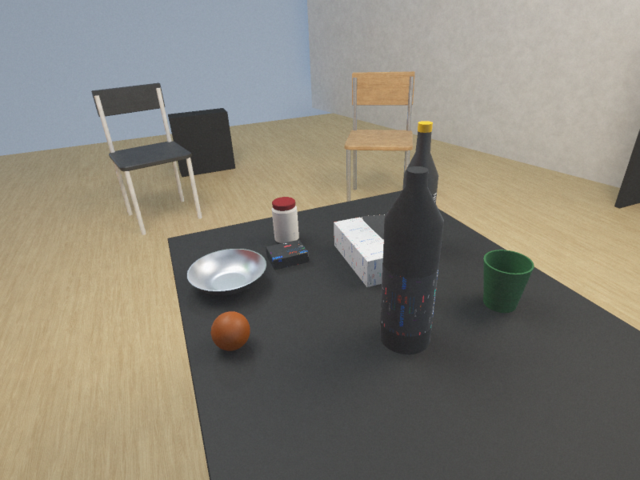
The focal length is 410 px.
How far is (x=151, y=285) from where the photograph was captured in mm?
2177

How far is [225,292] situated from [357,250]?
0.288 m

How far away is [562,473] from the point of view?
0.514 meters

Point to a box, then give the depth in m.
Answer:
(360, 249), 0.887 m

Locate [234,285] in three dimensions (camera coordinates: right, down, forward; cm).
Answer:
(-18.4, 9.8, 89.5)

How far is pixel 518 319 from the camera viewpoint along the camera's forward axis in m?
0.767

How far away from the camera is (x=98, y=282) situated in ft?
7.273

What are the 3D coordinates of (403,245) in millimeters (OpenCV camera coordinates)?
(122, 8, 604)

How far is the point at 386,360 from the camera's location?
691mm

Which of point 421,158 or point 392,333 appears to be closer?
point 392,333

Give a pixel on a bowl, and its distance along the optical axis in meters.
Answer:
(226, 271), 0.943 meters

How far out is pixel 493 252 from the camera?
0.798 meters

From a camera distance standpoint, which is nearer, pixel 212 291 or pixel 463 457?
pixel 463 457

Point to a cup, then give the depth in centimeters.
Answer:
[505,284], 74.6 centimeters

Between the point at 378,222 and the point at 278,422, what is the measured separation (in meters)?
0.651

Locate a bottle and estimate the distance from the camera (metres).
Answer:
(410,266), 0.616 metres

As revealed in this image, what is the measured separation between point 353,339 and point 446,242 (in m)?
0.426

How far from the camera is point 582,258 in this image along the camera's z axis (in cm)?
224.3

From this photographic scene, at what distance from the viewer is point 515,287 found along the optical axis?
0.746 metres

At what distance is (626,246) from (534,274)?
191.4 centimetres

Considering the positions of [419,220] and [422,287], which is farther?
[422,287]
